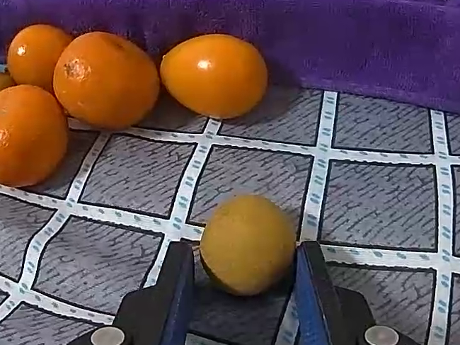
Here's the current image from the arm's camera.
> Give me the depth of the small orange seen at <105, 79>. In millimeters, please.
approximately 150 mm
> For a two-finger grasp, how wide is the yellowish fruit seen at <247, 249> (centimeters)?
approximately 2.7 cm
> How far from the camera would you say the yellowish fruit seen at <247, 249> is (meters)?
approximately 0.111 m
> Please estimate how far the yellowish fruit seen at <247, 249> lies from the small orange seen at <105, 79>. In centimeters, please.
approximately 8.1 cm
